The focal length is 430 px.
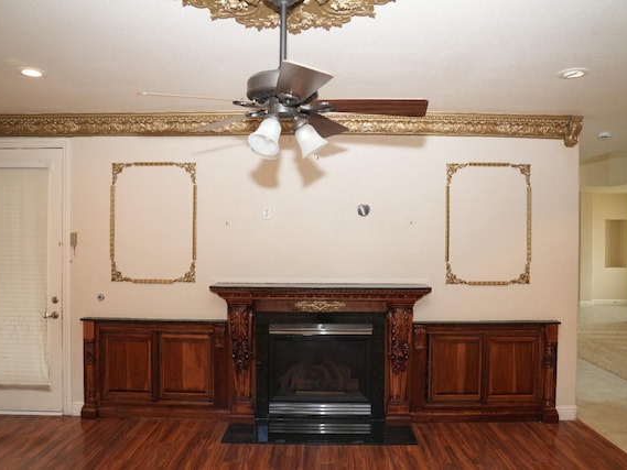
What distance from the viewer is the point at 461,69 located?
2.60 meters

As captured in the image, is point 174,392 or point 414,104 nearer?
point 414,104

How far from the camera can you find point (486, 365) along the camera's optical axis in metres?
3.58

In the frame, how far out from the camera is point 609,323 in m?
7.61

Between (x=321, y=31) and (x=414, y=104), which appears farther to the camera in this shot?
(x=321, y=31)

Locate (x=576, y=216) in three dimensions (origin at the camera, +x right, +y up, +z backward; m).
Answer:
(2.25, 0.16, -3.62)

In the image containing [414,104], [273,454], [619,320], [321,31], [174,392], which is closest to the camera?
[414,104]

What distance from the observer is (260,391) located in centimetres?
352

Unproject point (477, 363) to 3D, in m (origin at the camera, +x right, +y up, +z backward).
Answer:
(1.38, -1.08, -3.58)

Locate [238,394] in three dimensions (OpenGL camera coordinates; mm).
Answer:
(-618, -1321, -3558)

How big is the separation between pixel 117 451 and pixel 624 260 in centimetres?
1107

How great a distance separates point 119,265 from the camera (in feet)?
12.2

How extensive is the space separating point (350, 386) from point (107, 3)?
10.1ft

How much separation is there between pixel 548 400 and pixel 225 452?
2657mm

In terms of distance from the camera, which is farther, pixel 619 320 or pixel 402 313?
pixel 619 320

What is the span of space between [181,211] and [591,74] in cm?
315

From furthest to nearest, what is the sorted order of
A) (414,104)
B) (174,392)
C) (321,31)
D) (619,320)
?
(619,320) → (174,392) → (321,31) → (414,104)

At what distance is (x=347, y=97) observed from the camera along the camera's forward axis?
3049mm

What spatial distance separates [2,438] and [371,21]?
3943mm

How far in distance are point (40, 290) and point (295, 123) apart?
3115mm

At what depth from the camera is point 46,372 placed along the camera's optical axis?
3.78 m

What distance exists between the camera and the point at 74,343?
12.3 feet

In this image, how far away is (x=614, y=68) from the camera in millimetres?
2546
